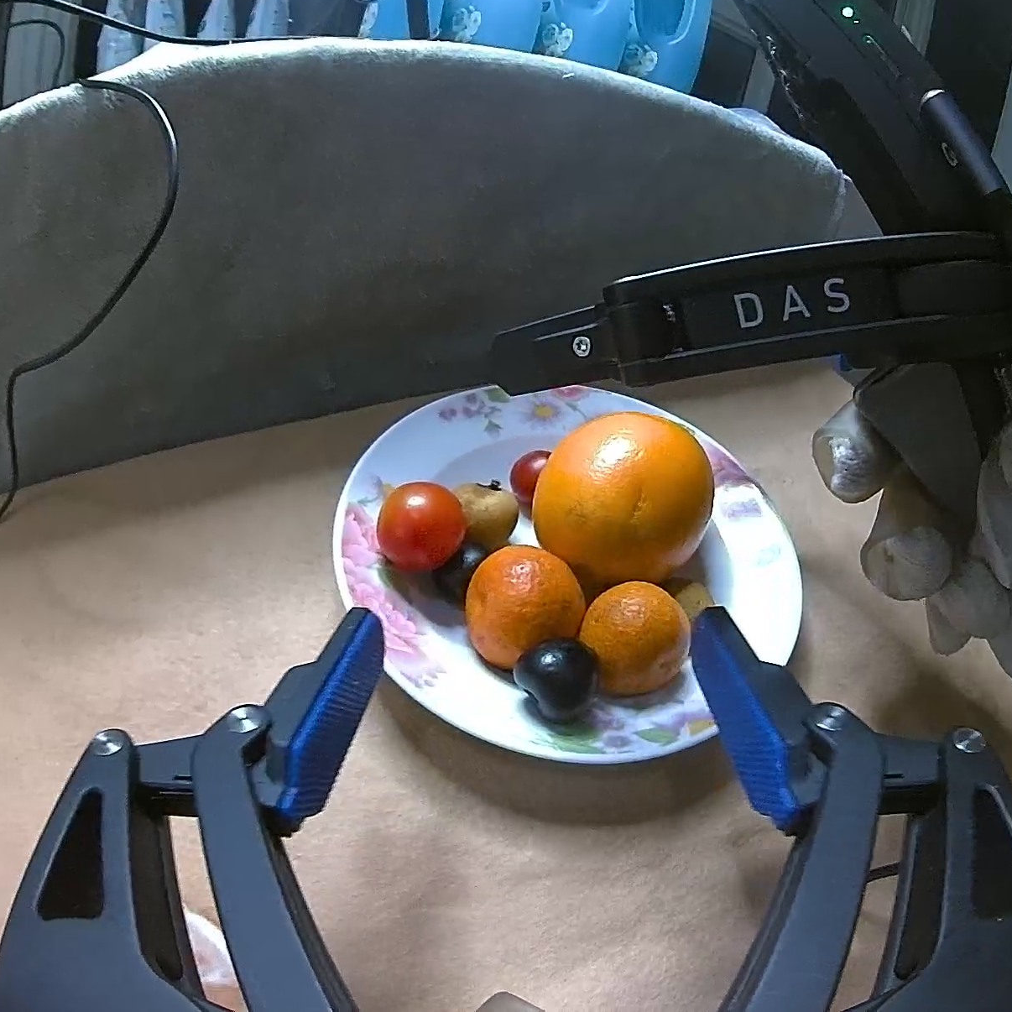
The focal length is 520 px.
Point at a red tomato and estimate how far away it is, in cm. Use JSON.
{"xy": [419, 524], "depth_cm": 16.1}
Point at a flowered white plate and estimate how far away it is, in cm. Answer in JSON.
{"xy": [471, 434], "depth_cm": 23.0}
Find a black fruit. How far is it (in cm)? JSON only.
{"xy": [559, 673], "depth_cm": 13.3}
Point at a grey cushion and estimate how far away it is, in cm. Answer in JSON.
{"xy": [378, 206], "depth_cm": 19.6}
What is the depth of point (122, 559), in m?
0.164
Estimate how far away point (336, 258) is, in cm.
20.3
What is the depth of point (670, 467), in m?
0.167
